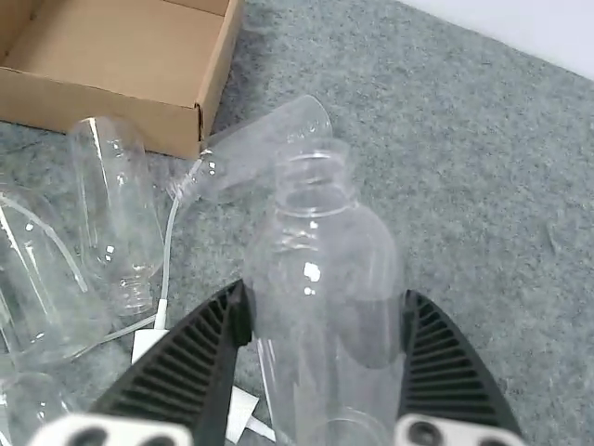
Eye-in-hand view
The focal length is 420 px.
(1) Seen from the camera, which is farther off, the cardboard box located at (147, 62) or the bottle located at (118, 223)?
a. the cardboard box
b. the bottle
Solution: a.
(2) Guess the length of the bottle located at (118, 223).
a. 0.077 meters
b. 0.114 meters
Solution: b.
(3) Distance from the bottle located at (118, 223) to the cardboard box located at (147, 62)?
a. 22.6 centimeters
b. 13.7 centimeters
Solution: b.
